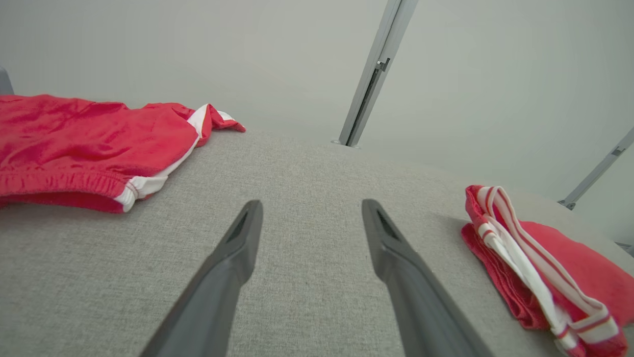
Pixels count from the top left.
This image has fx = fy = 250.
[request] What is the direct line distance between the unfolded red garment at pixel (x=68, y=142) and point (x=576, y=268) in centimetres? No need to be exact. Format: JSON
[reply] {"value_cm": 48}
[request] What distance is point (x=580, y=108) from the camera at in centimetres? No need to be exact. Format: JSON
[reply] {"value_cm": 82}
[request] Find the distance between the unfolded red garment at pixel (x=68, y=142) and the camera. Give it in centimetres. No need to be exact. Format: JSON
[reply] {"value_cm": 19}
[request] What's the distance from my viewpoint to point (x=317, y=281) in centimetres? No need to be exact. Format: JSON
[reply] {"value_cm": 19}
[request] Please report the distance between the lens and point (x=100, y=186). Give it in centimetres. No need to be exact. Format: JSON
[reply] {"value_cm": 17}
